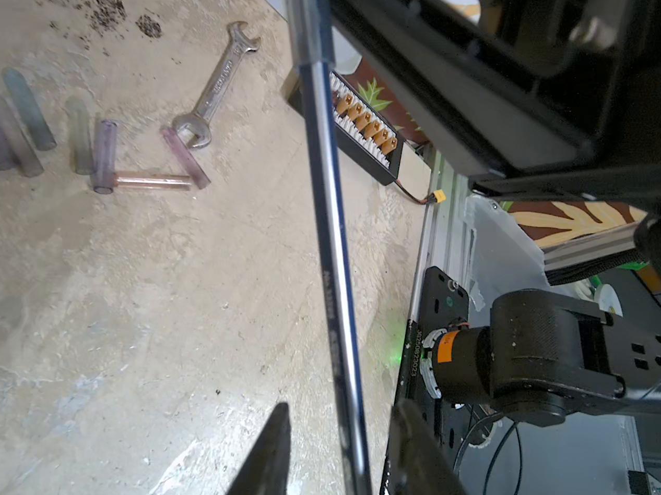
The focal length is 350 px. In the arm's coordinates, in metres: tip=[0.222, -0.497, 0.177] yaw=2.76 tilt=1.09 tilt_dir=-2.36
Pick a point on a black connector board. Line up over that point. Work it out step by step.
Black connector board: pixel (366, 127)
Going straight down, the gripper lands at: (177, 422)
Gap right in the image ≈ 0.137 m
Gap up in the image ≈ 0.271 m
Image right, in the arm's axes = (cos(yaw), sin(yaw)) = (cos(2.76), sin(2.76)) = (-0.928, 0.372)
Image up, in the arm's axes = (-sin(yaw), cos(yaw)) = (-0.372, -0.928)
Move = gap right * image right + gap up * image up = 0.137 * (-0.928, 0.372) + 0.271 * (-0.372, -0.928) = (-0.228, -0.201) m
Goal = tip + move = (0.222, -0.497) + (-0.228, -0.201) = (-0.006, -0.698) m
Length of the move = sqrt((-0.228)^2 + (-0.201)^2) = 0.304 m
Lined up to begin with (within 0.02 m)? 0.304 >= 0.02, so no
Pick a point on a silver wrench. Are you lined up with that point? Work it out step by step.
Silver wrench: pixel (220, 83)
Going straight down, the gripper lands at: (177, 422)
Gap right in the image ≈ -0.019 m, ignoring height (the point only appears right of the landing spot because of the viewpoint)
Gap up in the image ≈ 0.241 m
Image right, in the arm's axes = (cos(yaw), sin(yaw)) = (cos(2.76), sin(2.76)) = (-0.928, 0.372)
Image up, in the arm's axes = (-sin(yaw), cos(yaw)) = (-0.372, -0.928)
Move = gap right * image right + gap up * image up = -0.019 * (-0.928, 0.372) + 0.241 * (-0.372, -0.928) = (-0.072, -0.231) m
Goal = tip + move = (0.222, -0.497) + (-0.072, -0.231) = (0.150, -0.728) m
Length of the move = sqrt((-0.072)^2 + (-0.231)^2) = 0.242 m
Lined up (within 0.02 m)? 0.242 >= 0.02, so no
